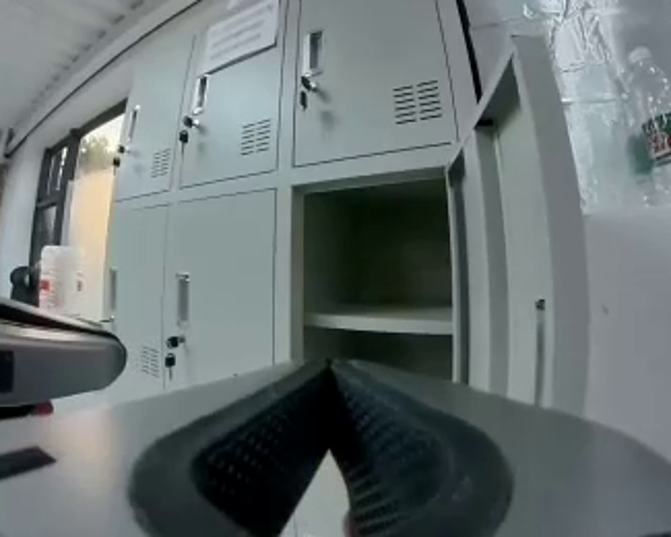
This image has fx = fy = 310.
### Locate the open locker and estimate the distance from the camera (millimetres).
(378,259), 830mm

